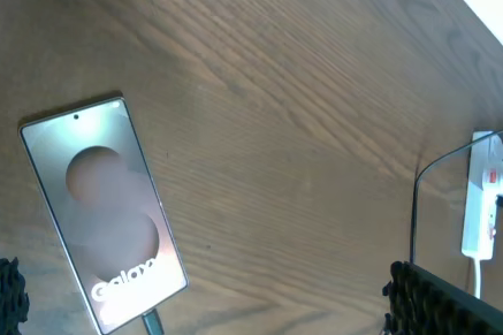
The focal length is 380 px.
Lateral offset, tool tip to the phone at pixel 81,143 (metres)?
left 0.094 m
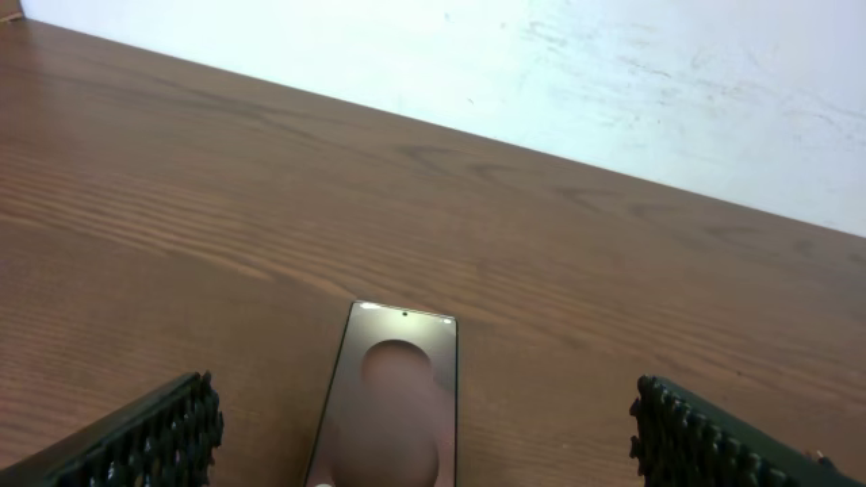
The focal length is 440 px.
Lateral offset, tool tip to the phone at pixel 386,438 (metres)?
left 0.028 m
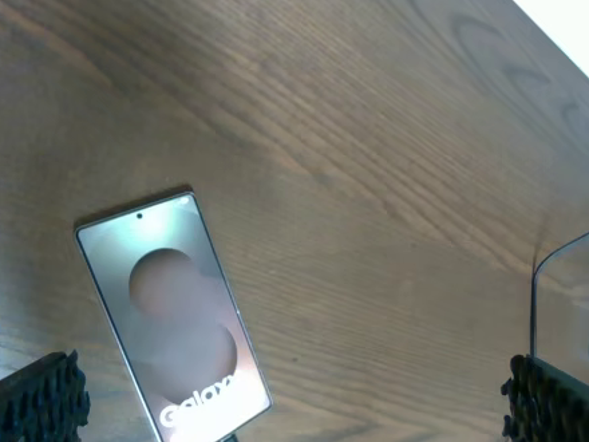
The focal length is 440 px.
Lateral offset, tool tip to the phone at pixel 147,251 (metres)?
left 0.099 m
